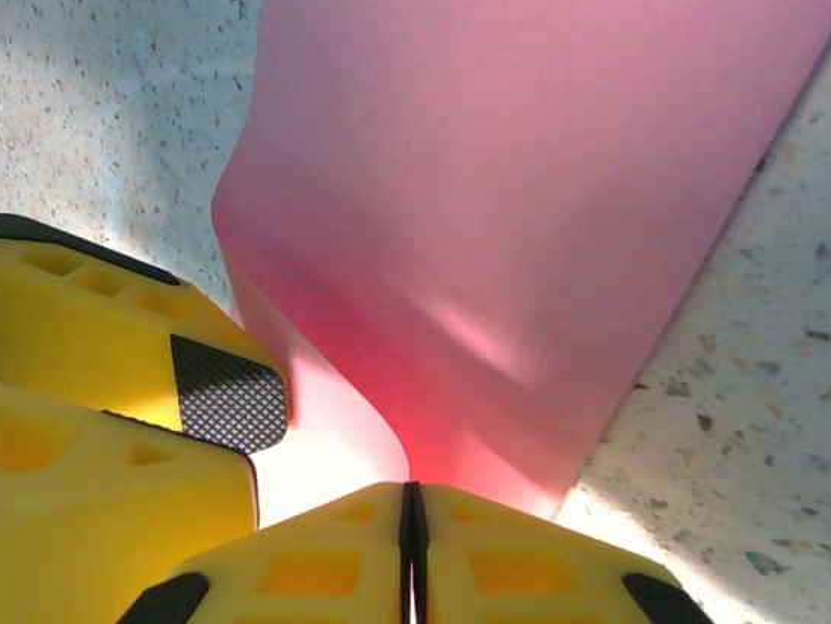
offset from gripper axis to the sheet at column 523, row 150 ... 16 mm right and 52 mm up.
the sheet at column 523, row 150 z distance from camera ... 88 mm.
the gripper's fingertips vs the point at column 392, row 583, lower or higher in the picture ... Higher.
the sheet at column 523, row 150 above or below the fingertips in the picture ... Above.
